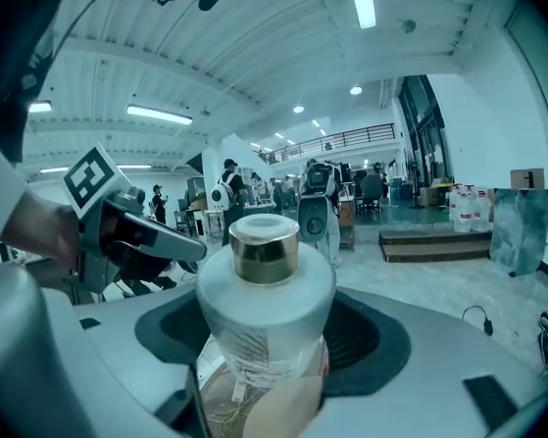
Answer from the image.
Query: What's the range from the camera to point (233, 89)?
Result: Measured from the camera, point (233, 89) is 200.4 centimetres away.
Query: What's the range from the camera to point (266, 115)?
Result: Measured from the camera, point (266, 115) is 276.8 centimetres away.
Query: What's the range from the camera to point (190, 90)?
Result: Measured from the camera, point (190, 90) is 178.1 centimetres away.
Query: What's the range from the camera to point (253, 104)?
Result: Measured from the camera, point (253, 104) is 248.0 centimetres away.
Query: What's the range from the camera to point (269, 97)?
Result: Measured from the camera, point (269, 97) is 242.7 centimetres away.
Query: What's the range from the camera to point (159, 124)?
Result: Measured from the camera, point (159, 124) is 246.2 centimetres away.
